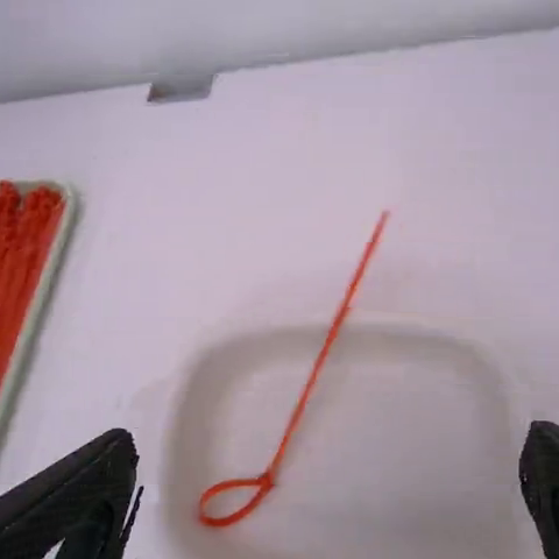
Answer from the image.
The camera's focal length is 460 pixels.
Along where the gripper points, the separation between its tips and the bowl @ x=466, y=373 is 0.142m.
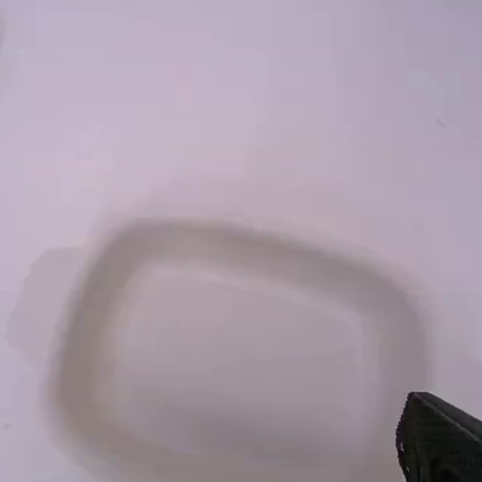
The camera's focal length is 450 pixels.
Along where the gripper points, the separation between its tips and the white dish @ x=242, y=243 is 0.166m.
